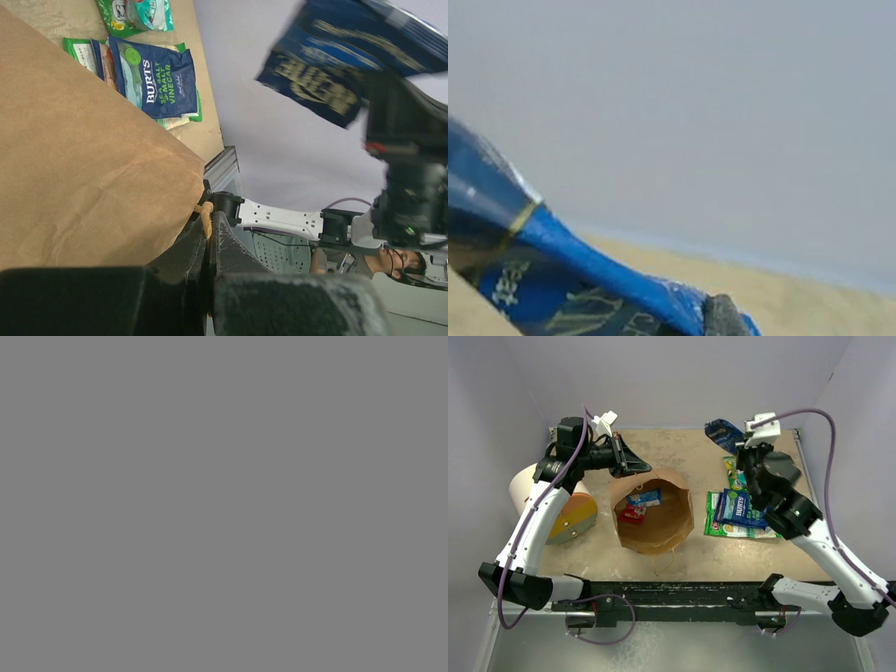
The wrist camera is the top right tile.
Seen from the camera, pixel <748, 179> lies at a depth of seventy-five centimetres.
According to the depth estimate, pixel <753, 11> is sixty-three centimetres from the camera.
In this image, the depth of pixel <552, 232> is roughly twelve centimetres.
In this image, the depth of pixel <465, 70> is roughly seventy-four centimetres.
